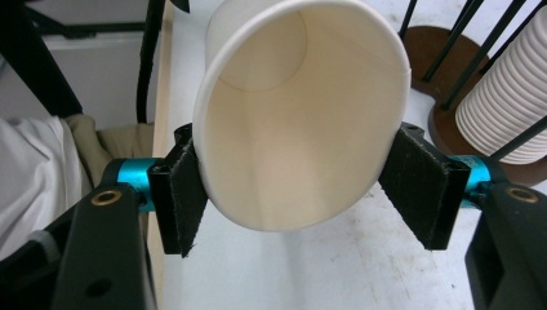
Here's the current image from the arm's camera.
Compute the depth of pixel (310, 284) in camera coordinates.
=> approx. 19.2 centimetres
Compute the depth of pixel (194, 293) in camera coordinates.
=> approx. 18.9 centimetres
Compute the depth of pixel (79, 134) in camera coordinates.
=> approx. 32.5 centimetres
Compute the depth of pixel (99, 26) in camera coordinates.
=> approx. 123.3 centimetres
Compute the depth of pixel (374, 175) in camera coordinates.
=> approx. 10.5 centimetres
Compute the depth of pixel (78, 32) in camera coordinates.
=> approx. 121.1 centimetres
